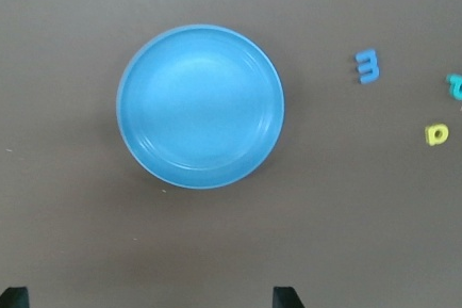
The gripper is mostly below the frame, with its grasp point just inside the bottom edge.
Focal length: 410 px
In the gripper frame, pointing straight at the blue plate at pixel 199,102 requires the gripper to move up.
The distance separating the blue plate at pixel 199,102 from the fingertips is 36.1 cm.
